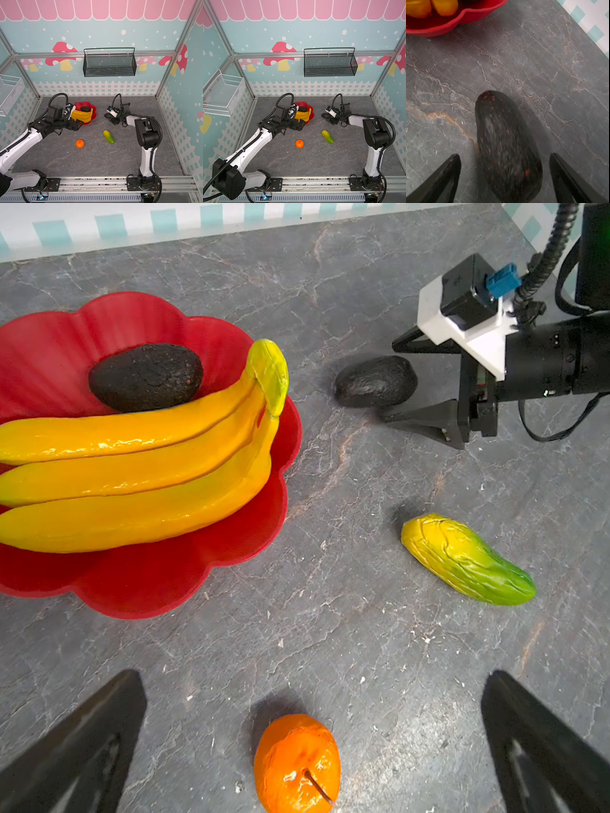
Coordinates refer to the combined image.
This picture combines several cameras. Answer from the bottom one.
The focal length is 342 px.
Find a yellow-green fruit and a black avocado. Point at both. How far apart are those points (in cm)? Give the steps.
Yellow-green fruit: at (469, 560), depth ≈ 30.1 cm
Black avocado: at (143, 376), depth ≈ 27.6 cm
Offset across the image ≈ 31.0 cm
Depth offset = 30.1 - 27.6 = 2.5 cm
Distance = √(offset across the image² + depth offset²) = √(31.0² + 2.5²) = 31.1 cm
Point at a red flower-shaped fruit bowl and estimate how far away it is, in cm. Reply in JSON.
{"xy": [134, 587], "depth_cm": 23.5}
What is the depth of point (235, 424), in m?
0.274
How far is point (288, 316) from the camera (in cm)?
40.1
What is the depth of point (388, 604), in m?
0.319
